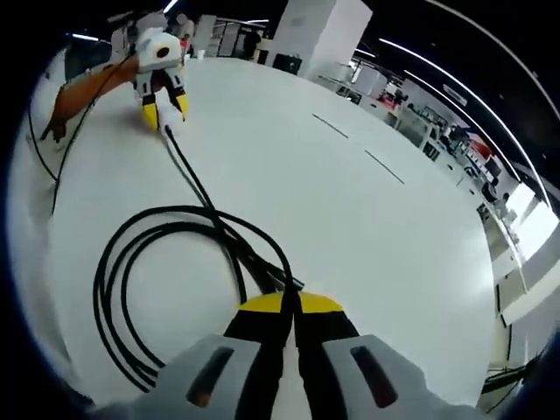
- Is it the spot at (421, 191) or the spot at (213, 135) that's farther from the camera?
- The spot at (421, 191).
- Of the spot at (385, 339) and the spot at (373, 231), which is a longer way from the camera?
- The spot at (373, 231).
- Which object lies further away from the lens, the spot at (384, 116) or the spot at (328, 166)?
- The spot at (384, 116).
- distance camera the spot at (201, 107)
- 31.7 centimeters.
